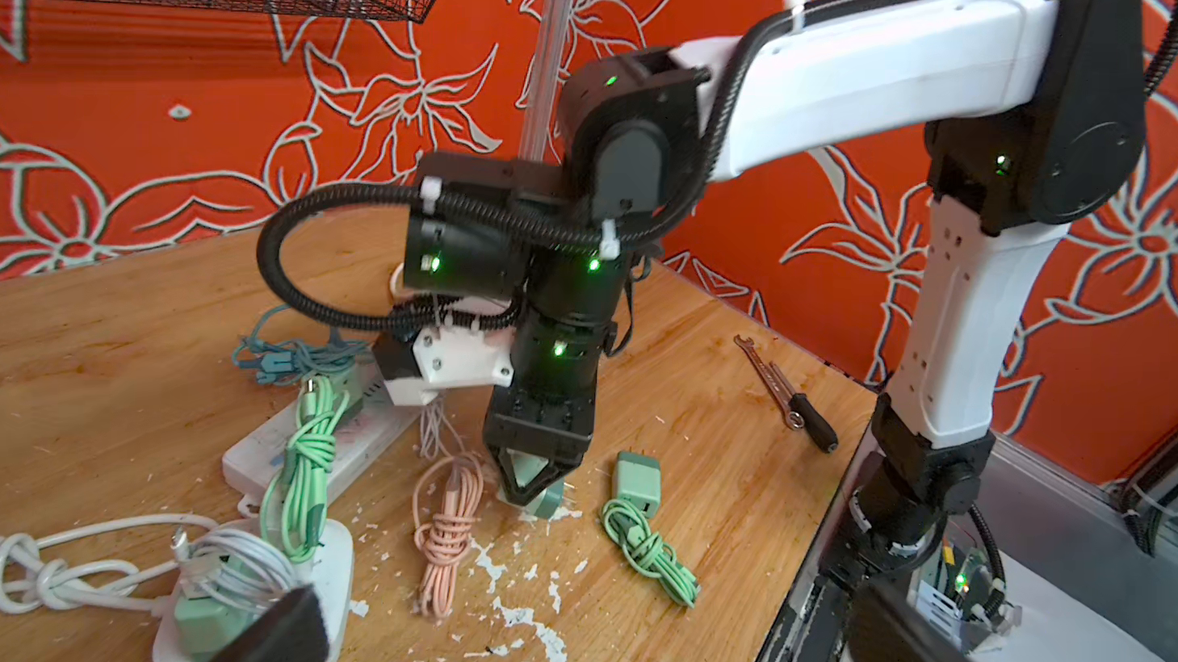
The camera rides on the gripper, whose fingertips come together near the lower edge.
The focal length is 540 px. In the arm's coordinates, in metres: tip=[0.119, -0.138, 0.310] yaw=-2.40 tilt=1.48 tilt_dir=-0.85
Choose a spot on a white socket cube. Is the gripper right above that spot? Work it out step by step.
White socket cube: at (337, 570)
Where the gripper would land: below the picture
Offset right in the picture ≈ -0.106 m
Offset up in the picture ≈ 0.169 m
Picture right, in the arm's axes = (cos(yaw), sin(yaw)) = (cos(-2.40), sin(-2.40)) = (-0.737, -0.675)
Picture up, in the arm's axes = (-sin(yaw), cos(yaw)) = (0.675, -0.737)
Move = offset right × picture right + offset up × picture up = -0.106 × (-0.737, -0.675) + 0.169 × (0.675, -0.737) = (0.192, -0.053) m
Goal = tip + move = (0.119, -0.138) + (0.192, -0.053) = (0.311, -0.191) m
Length of the move = √(0.192² + (-0.053)²) = 0.199 m
Lined up (within 0.02 m)? 0.199 ≥ 0.02, so no
